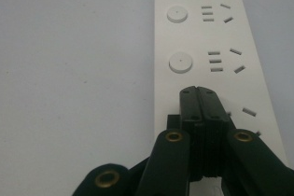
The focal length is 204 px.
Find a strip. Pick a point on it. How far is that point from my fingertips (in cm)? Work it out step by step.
Where the fingertips would meet: at (189, 103), depth ≈ 11.2 cm
Strip: at (200, 31), depth ≈ 15.0 cm
Forward = object depth - fingertip depth = 15.0 - 11.2 = 3.8 cm
Right of the fingertips ≈ 1.1 cm
Down from the fingertips ≈ -5.1 cm
Total distance = √(forward² + right² + down²) = √(3.8² + 1.1² + (-5.1)²) = 6.5 cm
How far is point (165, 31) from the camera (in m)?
0.153
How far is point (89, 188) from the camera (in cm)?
5.2
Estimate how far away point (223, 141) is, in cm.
7.3
